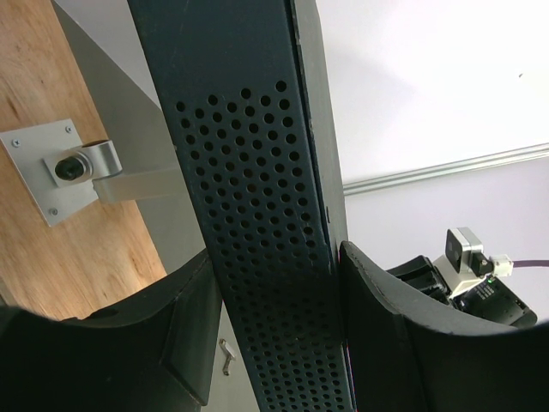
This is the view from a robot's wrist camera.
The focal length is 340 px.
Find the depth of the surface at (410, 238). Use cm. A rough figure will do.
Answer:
Its depth is about 101 centimetres.
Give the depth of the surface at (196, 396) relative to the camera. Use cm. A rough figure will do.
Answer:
Somewhere near 10 centimetres.
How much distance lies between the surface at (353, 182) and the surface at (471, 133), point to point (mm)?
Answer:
Best guess: 353 millimetres.
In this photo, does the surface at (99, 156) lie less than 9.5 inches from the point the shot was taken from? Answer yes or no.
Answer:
No.
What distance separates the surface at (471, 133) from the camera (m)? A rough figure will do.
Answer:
Maybe 0.90 metres.
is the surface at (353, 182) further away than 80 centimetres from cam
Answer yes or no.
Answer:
Yes.
